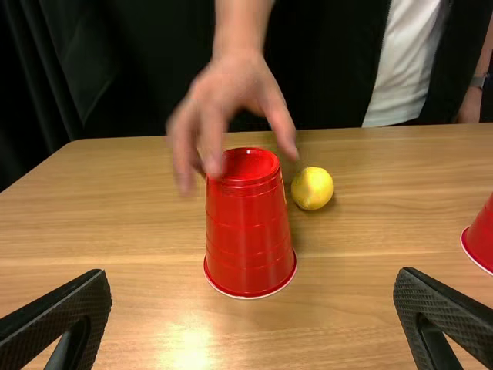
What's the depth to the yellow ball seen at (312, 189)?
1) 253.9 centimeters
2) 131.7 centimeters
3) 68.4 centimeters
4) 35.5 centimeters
4

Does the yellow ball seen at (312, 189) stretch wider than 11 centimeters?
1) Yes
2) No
2

